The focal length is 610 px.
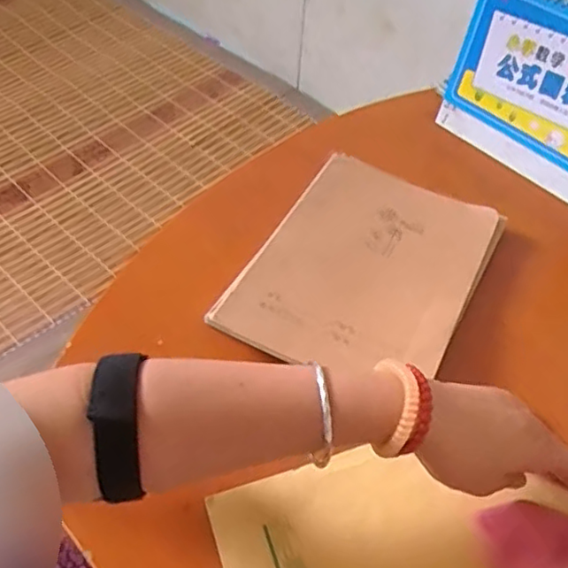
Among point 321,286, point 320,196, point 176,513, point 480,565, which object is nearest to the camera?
point 480,565

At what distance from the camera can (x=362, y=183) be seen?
2.048 feet

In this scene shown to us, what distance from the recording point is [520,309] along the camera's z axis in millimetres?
543

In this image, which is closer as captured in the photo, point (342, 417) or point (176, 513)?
point (342, 417)

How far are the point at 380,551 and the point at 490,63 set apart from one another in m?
0.515

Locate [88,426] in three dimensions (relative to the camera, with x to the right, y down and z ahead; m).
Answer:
(-0.097, 0.071, 0.305)

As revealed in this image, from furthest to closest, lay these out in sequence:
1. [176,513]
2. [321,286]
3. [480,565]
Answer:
[321,286]
[176,513]
[480,565]

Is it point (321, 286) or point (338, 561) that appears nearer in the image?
point (338, 561)

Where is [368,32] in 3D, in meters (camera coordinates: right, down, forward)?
(0.146, -0.433, 1.073)

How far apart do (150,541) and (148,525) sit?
0.010m

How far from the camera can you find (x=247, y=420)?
1.081 feet

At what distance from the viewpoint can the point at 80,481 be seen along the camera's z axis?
0.317 meters

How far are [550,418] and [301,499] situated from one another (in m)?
0.213

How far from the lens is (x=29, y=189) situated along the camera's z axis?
104.6cm

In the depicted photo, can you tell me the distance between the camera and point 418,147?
0.733 metres

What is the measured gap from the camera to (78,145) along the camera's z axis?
3.685ft

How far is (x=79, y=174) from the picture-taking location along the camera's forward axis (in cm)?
108.2

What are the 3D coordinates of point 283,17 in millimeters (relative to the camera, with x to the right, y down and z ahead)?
(0, -533, 1253)

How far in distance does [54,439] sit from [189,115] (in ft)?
3.086

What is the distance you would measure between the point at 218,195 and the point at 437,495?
0.361 meters

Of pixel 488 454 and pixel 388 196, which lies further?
pixel 388 196

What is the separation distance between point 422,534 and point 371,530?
0.111ft

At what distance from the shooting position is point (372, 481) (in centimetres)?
42.8
